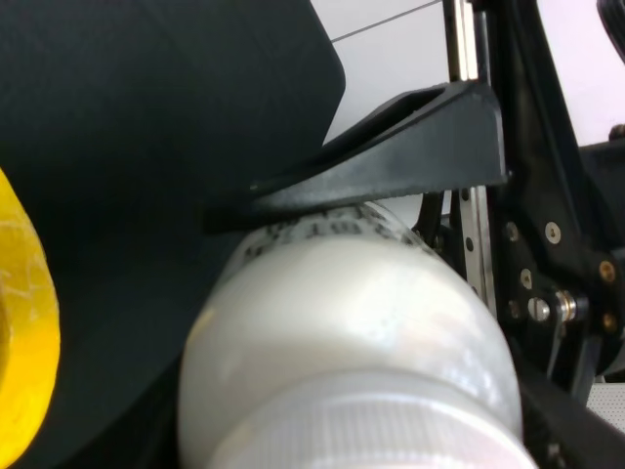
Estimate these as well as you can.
I want the one farther from the camera, pixel (276,30) or pixel (193,35). Format: JSON
=> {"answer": "pixel (276,30)"}
the depth at pixel (139,62) (m)? Format: JSON
=> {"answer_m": 0.369}
What's the length of the vector from pixel (139,62) to pixel (286,52) (m)? Format: JSON
=> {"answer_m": 0.205}
